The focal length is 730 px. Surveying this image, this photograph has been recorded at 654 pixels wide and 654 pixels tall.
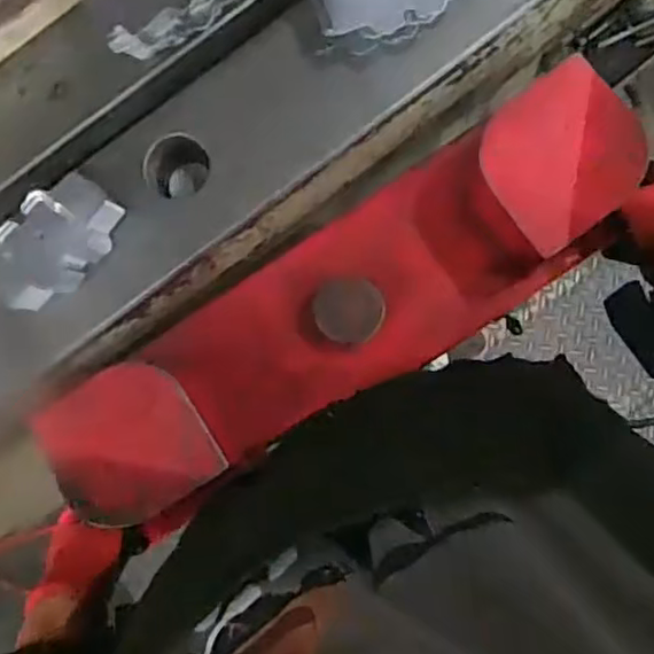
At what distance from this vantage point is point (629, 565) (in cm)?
22.1

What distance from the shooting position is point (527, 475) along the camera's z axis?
287 mm

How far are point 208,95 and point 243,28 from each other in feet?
0.20

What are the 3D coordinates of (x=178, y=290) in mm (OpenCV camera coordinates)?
(-124, -31, 612)

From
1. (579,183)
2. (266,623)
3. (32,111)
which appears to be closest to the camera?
(266,623)

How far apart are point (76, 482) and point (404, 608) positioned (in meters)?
0.39

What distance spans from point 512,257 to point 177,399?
31.2 centimetres

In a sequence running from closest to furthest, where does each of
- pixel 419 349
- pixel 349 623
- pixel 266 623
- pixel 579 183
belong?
pixel 349 623 < pixel 266 623 < pixel 579 183 < pixel 419 349

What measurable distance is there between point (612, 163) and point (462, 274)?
16.7 cm

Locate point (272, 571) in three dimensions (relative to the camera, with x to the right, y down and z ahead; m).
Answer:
(-0.022, 0.098, 0.294)

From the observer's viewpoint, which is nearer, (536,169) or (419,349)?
(536,169)

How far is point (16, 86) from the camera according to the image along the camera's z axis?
603mm

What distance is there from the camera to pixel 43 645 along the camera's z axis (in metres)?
0.52

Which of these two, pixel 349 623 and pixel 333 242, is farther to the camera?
pixel 333 242

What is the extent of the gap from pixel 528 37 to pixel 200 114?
0.29 meters

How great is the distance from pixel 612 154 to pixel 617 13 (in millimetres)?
398

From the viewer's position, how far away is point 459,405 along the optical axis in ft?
1.25

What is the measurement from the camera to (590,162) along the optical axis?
0.55 metres

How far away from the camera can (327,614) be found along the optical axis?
25.7 centimetres

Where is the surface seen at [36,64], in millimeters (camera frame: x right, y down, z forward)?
(-238, -215, 598)

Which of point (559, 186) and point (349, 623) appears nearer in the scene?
point (349, 623)

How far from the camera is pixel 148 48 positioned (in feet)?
1.87

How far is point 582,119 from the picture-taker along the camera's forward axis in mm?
548
